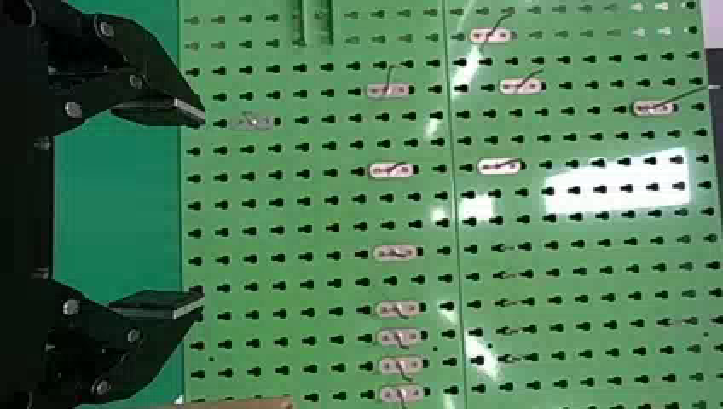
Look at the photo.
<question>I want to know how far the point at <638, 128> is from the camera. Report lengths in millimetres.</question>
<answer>Roughly 764 mm.</answer>
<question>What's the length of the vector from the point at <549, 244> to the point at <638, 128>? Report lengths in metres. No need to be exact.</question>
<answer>roughly 0.31 m</answer>
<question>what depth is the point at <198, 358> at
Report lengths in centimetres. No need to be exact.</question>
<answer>72 cm from the camera.</answer>
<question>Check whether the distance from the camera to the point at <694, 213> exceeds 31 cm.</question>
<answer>Yes</answer>
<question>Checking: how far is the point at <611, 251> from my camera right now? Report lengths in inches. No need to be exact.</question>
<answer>Roughly 30 in.</answer>
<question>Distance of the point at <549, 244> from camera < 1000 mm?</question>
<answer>Yes</answer>
